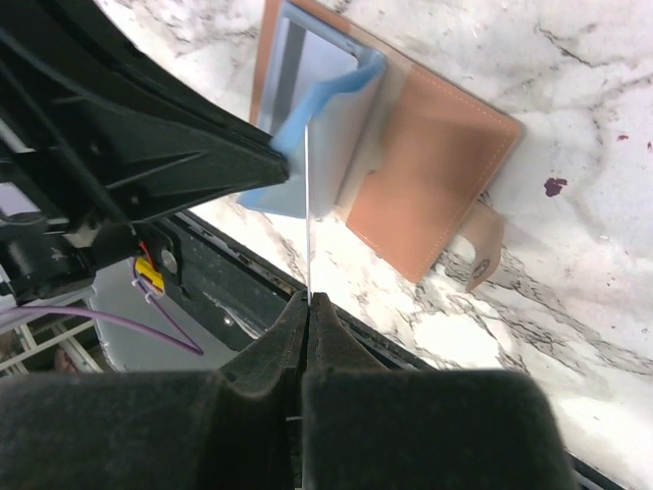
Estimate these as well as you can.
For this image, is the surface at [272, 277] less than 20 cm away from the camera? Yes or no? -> No
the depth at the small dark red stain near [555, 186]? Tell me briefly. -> That's 17.2 cm.
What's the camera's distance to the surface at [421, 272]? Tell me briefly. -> The depth is 23.7 cm.
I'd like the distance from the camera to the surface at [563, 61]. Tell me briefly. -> I'd say 15.3 cm.
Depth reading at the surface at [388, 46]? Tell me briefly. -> It's roughly 19.6 cm from the lens.
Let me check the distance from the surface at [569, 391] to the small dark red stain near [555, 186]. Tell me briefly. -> Somewhere around 11.1 cm.
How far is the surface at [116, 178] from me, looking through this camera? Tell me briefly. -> Somewhere near 17.5 cm.
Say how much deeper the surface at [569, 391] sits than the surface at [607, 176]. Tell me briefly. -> The surface at [569, 391] is 4.8 cm farther back.
